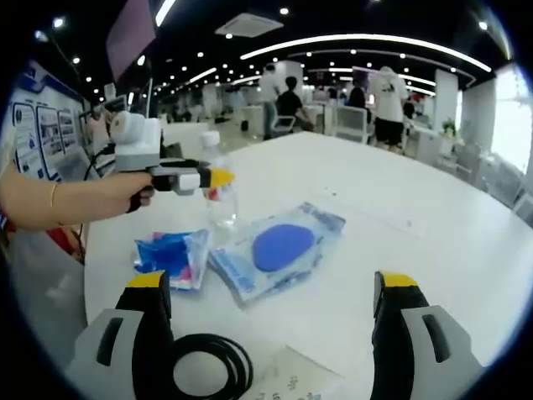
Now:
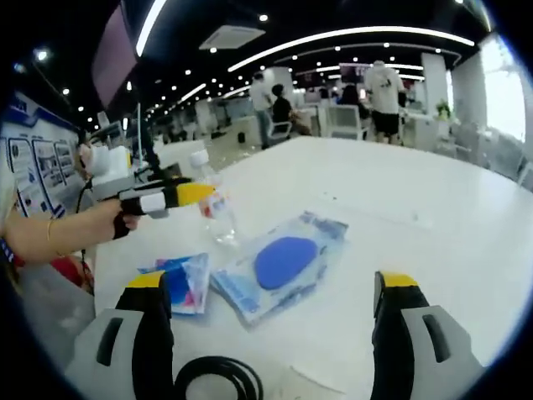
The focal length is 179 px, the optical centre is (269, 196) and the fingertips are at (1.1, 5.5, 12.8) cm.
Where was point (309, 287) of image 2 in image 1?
[304, 274]
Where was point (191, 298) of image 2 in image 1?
[189, 273]
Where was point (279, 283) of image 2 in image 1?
[275, 267]
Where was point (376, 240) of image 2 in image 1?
[371, 238]
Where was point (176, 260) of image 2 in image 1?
[175, 234]
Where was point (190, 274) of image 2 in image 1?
[190, 248]
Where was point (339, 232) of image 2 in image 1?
[336, 225]
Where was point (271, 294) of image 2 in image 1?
[267, 276]
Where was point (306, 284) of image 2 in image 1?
[302, 270]
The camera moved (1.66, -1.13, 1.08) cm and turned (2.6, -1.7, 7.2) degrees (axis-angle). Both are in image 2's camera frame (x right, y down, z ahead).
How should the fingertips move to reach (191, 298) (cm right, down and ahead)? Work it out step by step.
Same point in image 1: (189, 273)
Lens distortion: too large to triangulate
Depth by eye ≈ 19.8 cm
Right of the camera ≈ -10.7 cm
Down from the camera ≈ 14.0 cm
Offset = (right, down, depth) − fingertips = (-10.7, 14.0, 19.8) − (1.1, 5.5, 12.8) = (-11.8, 8.5, 7.0) cm
If I closed now, would that point be between the fingertips? no
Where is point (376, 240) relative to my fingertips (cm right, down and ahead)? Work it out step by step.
Same point in image 1: (371, 238)
Lens distortion: too large to triangulate
Depth by eye ≈ 25.8 cm
Right of the camera ≈ 18.1 cm
Down from the camera ≈ 7.5 cm
Offset = (right, down, depth) − fingertips = (18.1, 7.5, 25.8) − (1.1, 5.5, 12.8) = (17.0, 2.0, 13.0) cm
If I closed now, would that point be between the fingertips? no
